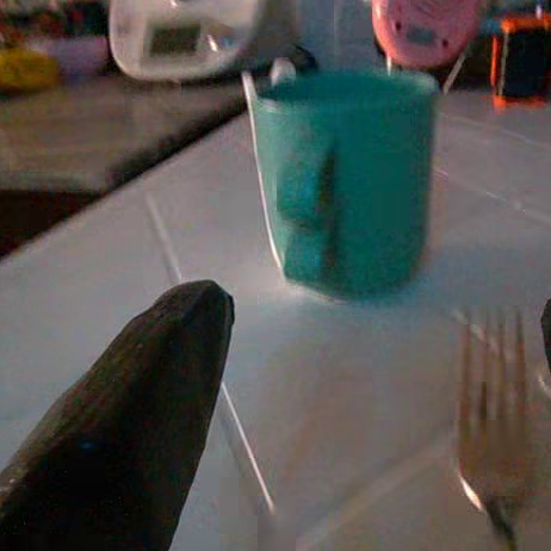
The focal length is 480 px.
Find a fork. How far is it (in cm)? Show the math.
Position in the image: (494, 435)
Edges: (459, 444), (530, 441)
Size in pixels = √((530 − 459)² + (444 − 441)²) = 71 px
Physical size ≈ 2.1 cm
Distance = focal length × physical size ÷ size in pixels = 480 × 2.1 ÷ 71 = 14.2 cm
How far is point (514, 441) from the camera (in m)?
0.147
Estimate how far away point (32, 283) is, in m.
0.254
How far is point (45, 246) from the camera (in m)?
0.293
